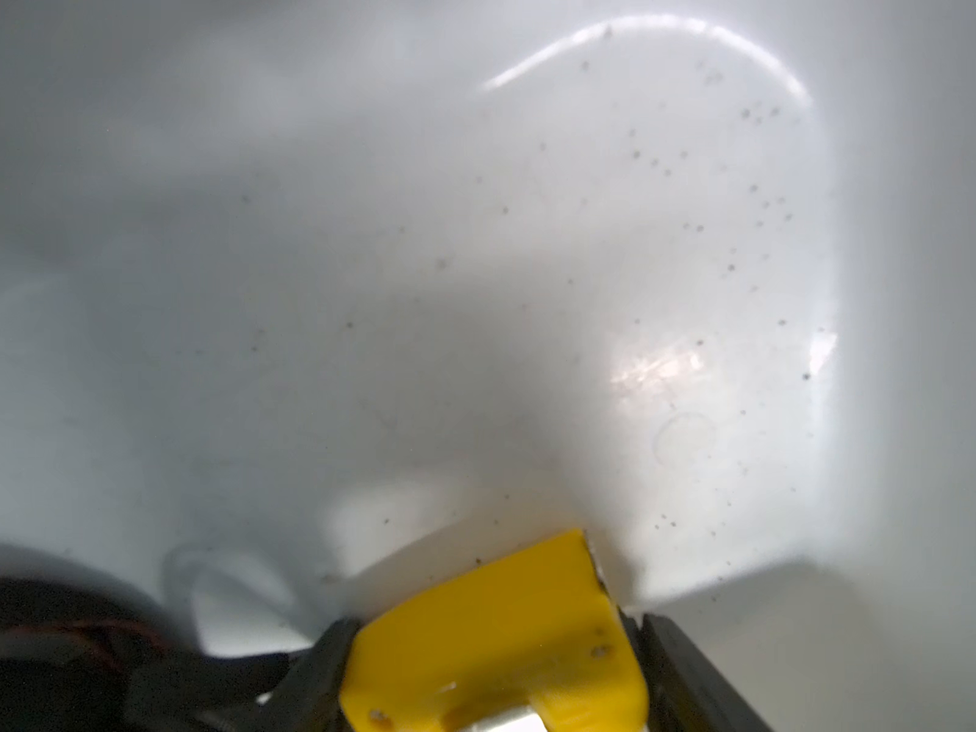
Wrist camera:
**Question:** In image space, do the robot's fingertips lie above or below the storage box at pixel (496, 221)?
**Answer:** Below

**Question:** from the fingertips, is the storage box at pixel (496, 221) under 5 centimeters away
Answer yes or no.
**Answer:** No

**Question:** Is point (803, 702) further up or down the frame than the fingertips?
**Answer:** Down

